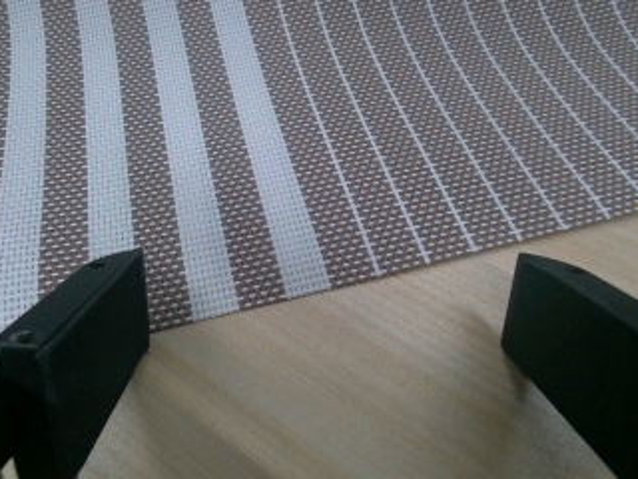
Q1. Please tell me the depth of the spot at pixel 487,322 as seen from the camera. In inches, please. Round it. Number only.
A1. 4

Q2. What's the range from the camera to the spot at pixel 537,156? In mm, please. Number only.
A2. 133

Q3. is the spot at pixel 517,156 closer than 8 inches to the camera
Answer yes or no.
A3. yes

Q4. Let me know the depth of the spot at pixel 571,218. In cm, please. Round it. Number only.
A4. 12

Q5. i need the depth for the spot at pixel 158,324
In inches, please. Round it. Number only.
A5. 4

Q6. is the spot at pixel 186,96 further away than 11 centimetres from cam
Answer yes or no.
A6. yes

